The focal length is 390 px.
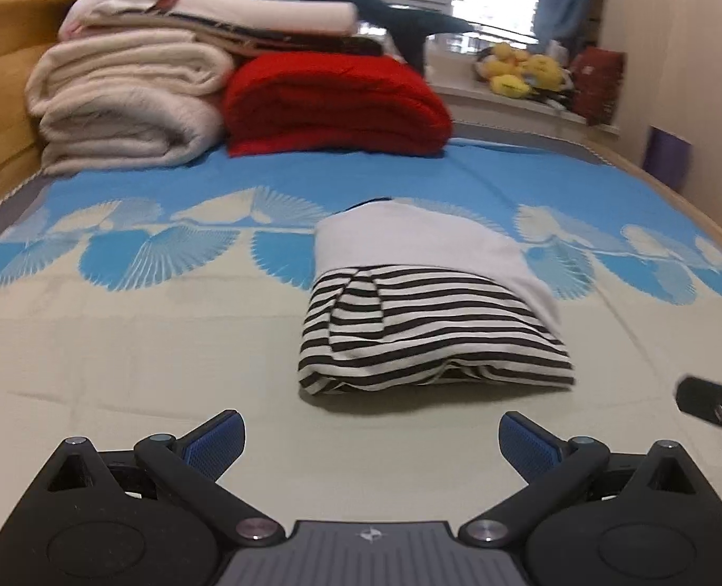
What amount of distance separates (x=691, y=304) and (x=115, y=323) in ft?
2.946

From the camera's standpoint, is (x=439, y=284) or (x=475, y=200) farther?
(x=475, y=200)

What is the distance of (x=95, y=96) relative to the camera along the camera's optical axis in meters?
0.721

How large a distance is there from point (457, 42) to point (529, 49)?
0.438 metres

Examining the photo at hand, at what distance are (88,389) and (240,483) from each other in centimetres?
20.0

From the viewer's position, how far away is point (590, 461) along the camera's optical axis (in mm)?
76

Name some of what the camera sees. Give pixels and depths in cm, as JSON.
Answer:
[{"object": "red folded blanket", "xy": [332, 105], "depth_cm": 85.8}, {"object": "small folded garment", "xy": [426, 305], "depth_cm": 35.8}, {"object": "bed cover", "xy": [121, 337], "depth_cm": 38.1}]

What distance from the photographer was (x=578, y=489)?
6.8 cm

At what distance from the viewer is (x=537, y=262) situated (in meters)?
0.575

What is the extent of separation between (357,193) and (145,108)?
58.0 cm

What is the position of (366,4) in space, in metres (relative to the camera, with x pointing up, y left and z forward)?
(0.825, -0.008, 0.886)

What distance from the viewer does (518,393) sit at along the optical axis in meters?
0.352

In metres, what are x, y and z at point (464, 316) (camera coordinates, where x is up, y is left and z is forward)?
(-0.021, -0.097, 0.356)

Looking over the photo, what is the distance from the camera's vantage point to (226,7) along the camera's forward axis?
2.541ft

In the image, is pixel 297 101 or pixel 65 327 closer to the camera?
pixel 65 327

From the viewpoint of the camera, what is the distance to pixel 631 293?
52.7 cm

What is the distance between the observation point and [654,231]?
29.97 inches

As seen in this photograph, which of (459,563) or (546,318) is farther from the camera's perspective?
(546,318)
